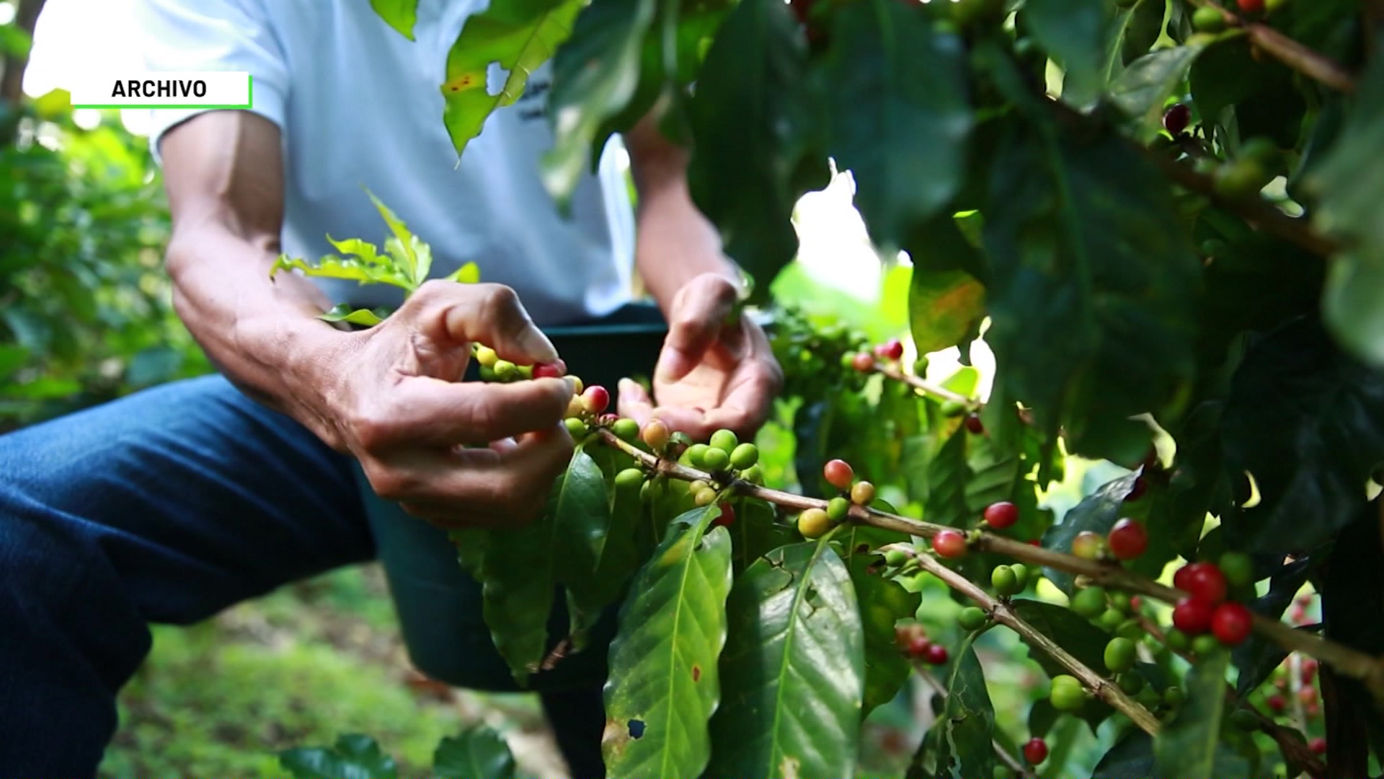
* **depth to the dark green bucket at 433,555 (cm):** 112
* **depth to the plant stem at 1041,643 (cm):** 71
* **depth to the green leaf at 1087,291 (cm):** 56
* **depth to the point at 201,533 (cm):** 114
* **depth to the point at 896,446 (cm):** 107
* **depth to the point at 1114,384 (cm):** 57
